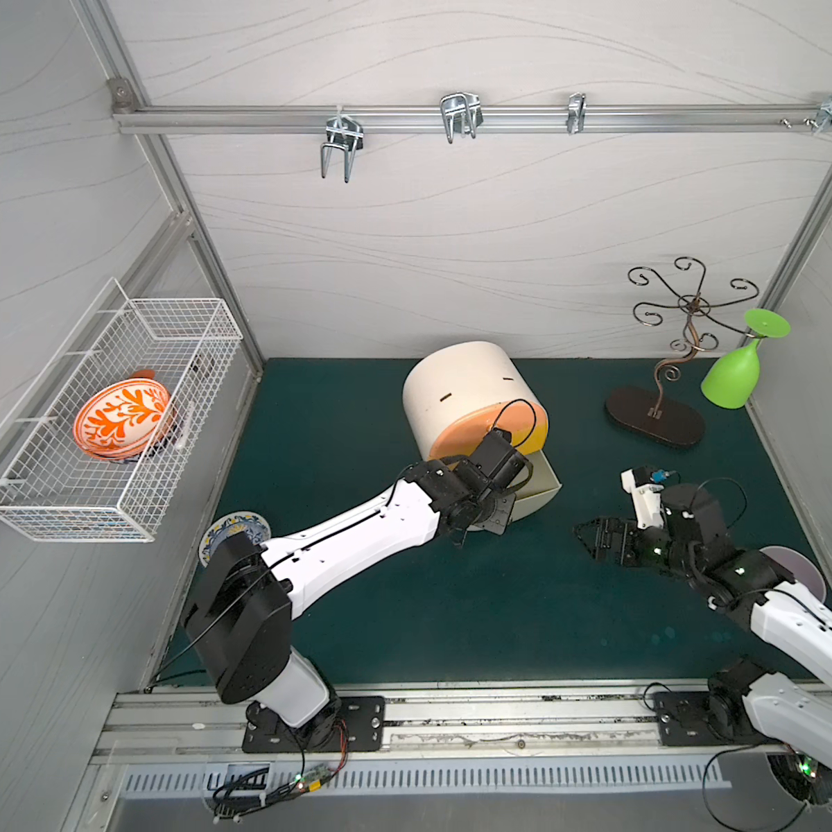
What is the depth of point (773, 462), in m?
1.077
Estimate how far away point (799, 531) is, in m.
0.968
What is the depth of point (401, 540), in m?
0.540
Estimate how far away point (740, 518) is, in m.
0.651
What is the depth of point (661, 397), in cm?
107.8
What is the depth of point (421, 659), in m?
0.864
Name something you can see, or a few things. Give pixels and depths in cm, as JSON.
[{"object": "green plastic goblet", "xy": [731, 383], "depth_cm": 88.8}, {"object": "brown metal cup stand", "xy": [657, 417], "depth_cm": 111.4}]
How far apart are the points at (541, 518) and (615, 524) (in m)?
0.248
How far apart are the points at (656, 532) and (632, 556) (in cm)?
5.0
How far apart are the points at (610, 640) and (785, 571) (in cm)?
34.2
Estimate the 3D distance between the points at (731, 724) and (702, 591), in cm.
20.4
